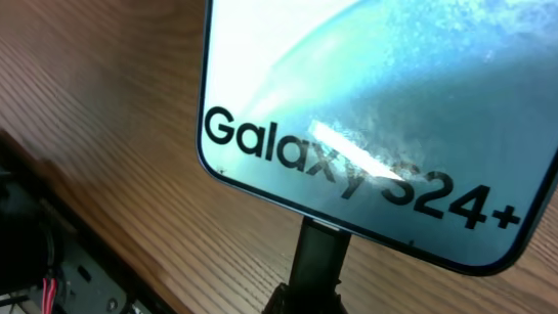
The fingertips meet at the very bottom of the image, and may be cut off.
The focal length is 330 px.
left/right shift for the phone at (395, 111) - Right by 0.6 inches.
